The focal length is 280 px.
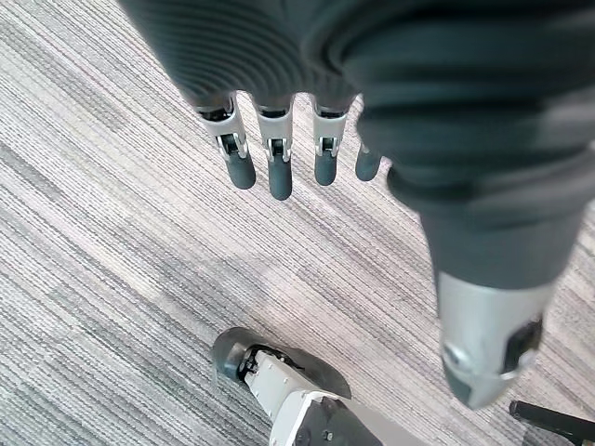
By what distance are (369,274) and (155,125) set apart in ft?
1.241

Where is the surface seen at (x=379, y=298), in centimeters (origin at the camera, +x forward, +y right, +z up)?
(41.5, 11.2, -10.0)

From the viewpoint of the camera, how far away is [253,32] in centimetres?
6.2

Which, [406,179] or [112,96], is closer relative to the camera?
[406,179]

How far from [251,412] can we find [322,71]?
15.81 inches

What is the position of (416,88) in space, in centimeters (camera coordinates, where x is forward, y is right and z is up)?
(4.9, 2.0, 2.5)

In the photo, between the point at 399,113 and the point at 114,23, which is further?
the point at 114,23

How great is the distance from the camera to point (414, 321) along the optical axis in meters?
0.419

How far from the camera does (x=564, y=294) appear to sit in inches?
19.25

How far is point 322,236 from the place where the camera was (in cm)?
41.8

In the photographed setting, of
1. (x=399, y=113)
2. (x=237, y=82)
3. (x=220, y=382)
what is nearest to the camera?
(x=399, y=113)

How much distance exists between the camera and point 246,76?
0.077 meters

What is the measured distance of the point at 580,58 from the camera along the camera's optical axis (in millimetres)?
41

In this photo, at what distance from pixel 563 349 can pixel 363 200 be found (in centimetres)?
42.3

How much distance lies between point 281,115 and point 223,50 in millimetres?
49

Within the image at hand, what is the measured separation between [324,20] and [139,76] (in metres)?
0.467

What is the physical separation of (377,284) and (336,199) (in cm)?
14.5

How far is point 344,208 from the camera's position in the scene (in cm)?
43.5

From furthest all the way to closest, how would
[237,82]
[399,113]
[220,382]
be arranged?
[220,382] > [237,82] > [399,113]

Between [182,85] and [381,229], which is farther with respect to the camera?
[381,229]

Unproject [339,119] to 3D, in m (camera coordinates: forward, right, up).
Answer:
(0.133, 0.017, 0.053)

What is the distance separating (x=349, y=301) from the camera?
40.4 cm

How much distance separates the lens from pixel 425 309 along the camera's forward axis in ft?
1.405
